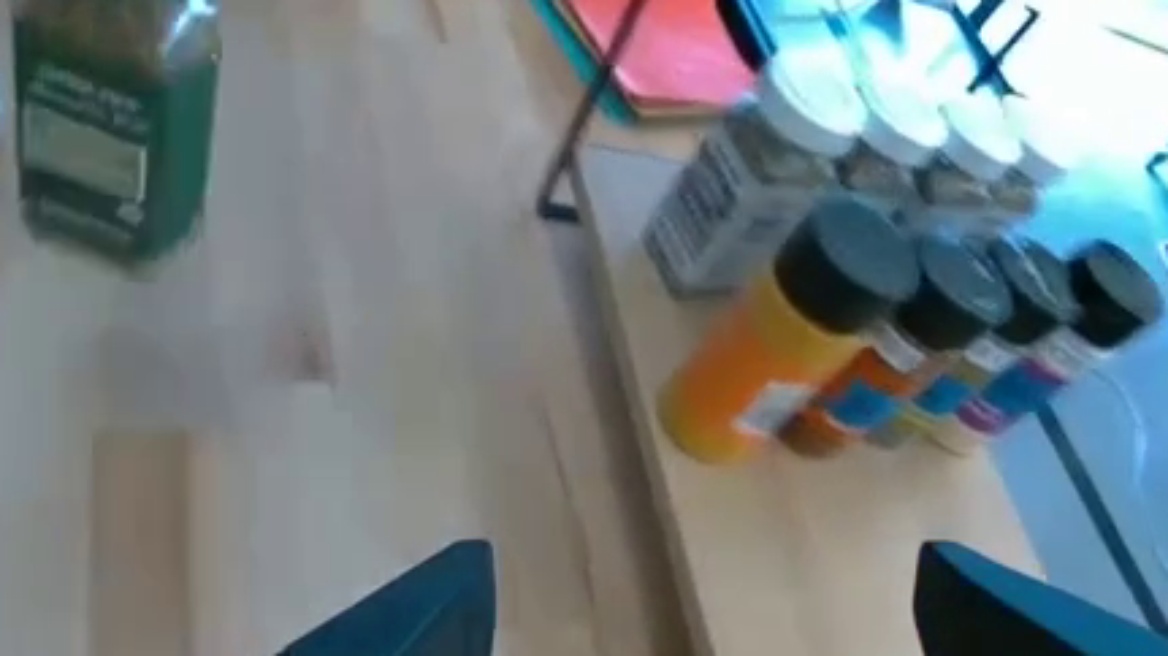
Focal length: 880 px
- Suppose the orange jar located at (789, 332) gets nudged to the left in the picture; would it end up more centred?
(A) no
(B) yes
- (B)
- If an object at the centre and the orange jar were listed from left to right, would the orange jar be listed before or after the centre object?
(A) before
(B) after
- (B)
